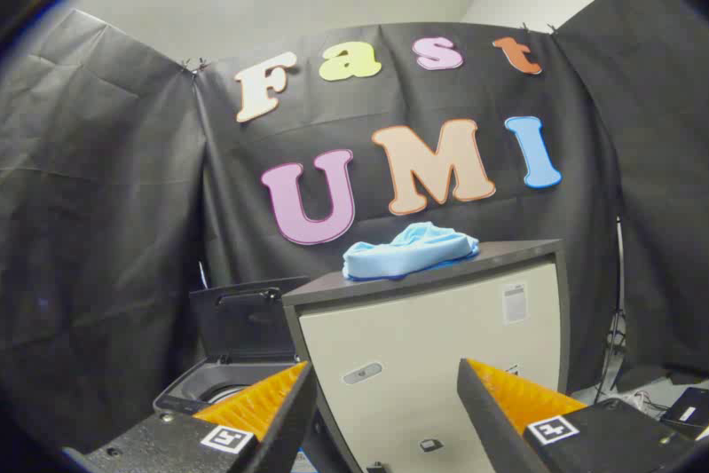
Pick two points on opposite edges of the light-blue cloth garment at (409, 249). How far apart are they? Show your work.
Real size: about 16.0 cm
Opposite edges: (343, 269), (464, 234)
Apparent size = sqrt((464 - 343)^2 + (269 - 234)^2) = 126 px
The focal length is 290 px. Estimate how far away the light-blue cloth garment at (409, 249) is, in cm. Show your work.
Distance = focal length * real size / apparent size = 290 * 16.0 / 126 = 36.8 cm
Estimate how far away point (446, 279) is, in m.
0.344
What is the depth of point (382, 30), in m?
0.813
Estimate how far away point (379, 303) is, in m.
0.341
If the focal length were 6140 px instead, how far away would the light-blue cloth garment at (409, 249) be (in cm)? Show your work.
Distance = focal length * real size / apparent size = 6140 * 16.0 / 126 = 779.7 cm
